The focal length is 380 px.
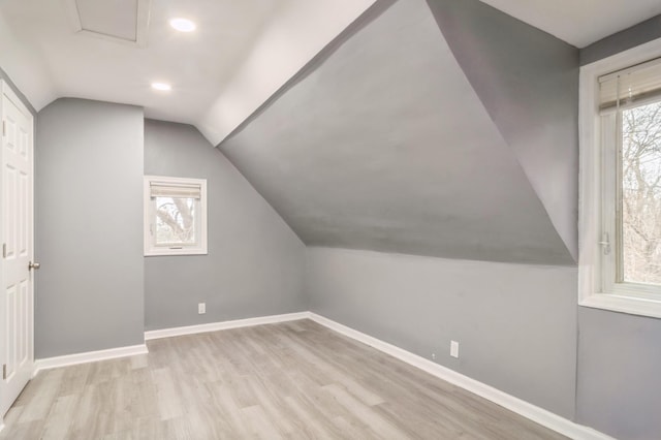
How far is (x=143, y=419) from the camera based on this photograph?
7.87ft

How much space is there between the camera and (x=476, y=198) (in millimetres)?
2314

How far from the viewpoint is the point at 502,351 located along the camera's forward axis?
2.59 meters

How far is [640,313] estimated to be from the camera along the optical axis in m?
1.91

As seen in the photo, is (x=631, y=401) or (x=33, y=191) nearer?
(x=631, y=401)

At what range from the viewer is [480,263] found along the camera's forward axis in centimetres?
277

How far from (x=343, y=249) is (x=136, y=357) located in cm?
231

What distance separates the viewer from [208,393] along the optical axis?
2781 mm

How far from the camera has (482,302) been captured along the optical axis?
274cm

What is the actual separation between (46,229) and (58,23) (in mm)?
1860

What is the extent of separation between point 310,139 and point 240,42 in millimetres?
852

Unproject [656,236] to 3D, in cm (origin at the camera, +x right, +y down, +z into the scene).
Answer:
(167, 8, 194)

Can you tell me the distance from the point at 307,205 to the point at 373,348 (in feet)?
5.23

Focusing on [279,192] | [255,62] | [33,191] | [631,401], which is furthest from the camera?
[279,192]

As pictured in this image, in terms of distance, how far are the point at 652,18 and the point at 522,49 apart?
24.0 inches

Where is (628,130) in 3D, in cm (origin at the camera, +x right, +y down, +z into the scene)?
(160, -48, 203)

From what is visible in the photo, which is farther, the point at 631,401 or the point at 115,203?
the point at 115,203

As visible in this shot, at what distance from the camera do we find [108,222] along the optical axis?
11.4ft

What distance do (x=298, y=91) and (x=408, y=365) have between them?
241cm

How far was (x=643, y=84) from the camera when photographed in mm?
1903

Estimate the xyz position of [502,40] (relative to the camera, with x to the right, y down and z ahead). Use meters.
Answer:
(0.80, -0.83, 1.77)

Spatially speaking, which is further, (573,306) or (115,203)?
(115,203)

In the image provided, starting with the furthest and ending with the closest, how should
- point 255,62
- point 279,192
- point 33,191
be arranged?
point 279,192, point 33,191, point 255,62
